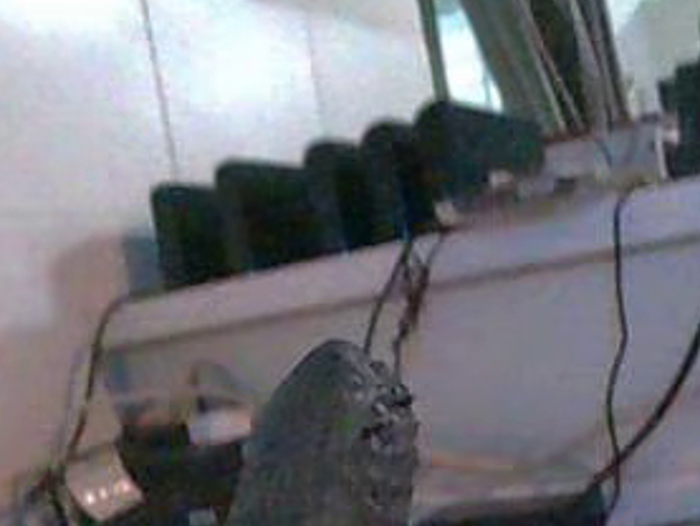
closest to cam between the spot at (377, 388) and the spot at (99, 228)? Going with the spot at (377, 388).
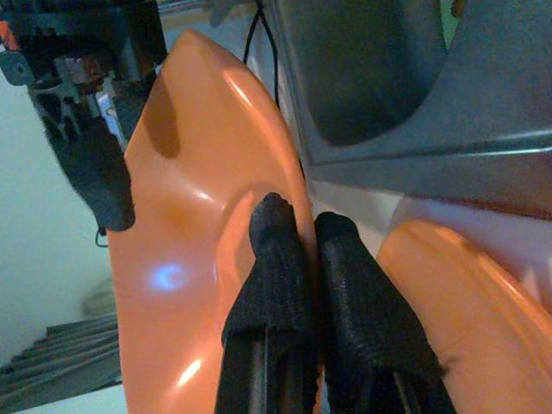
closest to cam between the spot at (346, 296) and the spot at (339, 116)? Going with the spot at (346, 296).
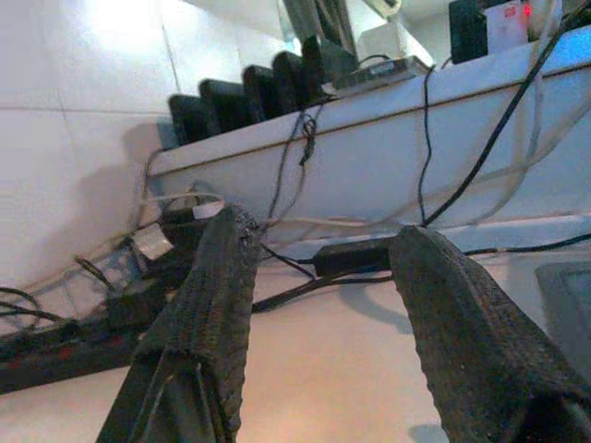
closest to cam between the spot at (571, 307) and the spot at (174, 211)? Going with the spot at (571, 307).
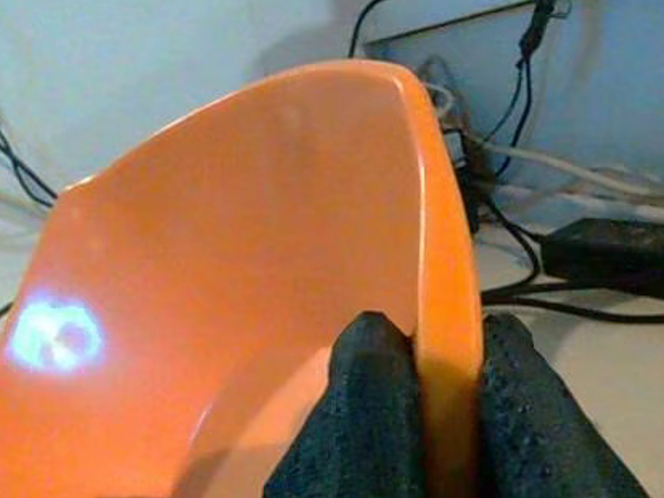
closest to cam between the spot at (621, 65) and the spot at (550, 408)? Going with the spot at (550, 408).
